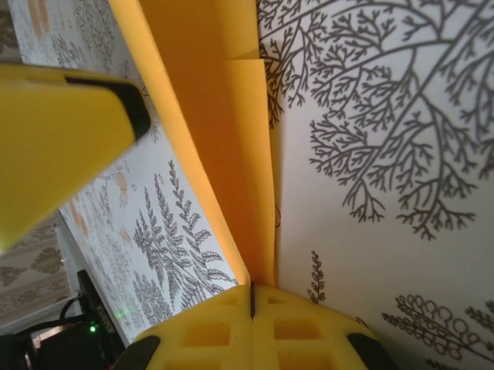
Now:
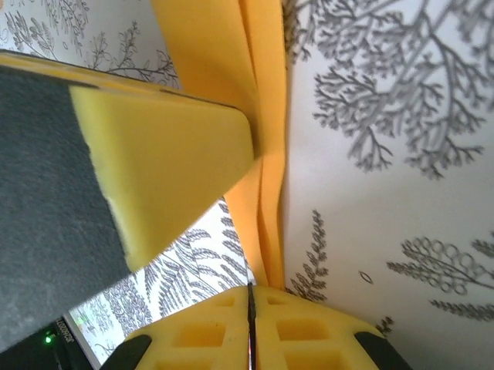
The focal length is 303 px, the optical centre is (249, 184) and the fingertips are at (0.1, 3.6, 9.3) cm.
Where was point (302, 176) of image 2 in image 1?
[299, 216]
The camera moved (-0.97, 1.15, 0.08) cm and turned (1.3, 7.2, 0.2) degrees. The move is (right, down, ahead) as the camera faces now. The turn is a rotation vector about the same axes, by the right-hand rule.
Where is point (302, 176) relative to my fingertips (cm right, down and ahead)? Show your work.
Same point in image 1: (299, 216)
Lens distortion: small
With the camera's turn undone = (299, 216) rotated by (-1.3, -7.2, -0.2) degrees = (261, 222)
Parallax in y = 222 - 176 = 46 px
Pixels from centre = 222 - 184 = 38 px
Depth = (focal length * move down - pixels from centre * move ahead) / parallax = (303 * 1.15 - 38 * 0.08) / 46 = (348.45 - 3.04) / 46 = 345.41 / 46 = 7.5 cm
Right of the camera = (x - centre x) * depth / focal length = (302 - 249) * 7.5 / 303 = 1.3 cm
Down from the camera = (y - centre y) * depth / focal length = (176 - 184) * 7.5 / 303 = -0.2 cm
Offset = (right, down, depth) - fingertips = (1.3, -0.2, 7.5) - (0.1, 3.6, 9.3) = (1.2, -3.8, -1.8) cm
Between the fingers? no
